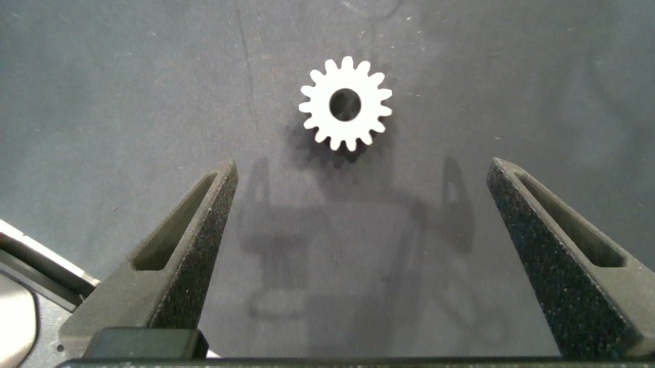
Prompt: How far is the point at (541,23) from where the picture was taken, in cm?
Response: 15.9

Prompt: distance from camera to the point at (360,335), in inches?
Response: 7.8

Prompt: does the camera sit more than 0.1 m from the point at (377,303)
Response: yes

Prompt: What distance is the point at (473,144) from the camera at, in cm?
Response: 17.2

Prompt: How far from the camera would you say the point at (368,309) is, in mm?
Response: 194

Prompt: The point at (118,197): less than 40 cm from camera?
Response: yes

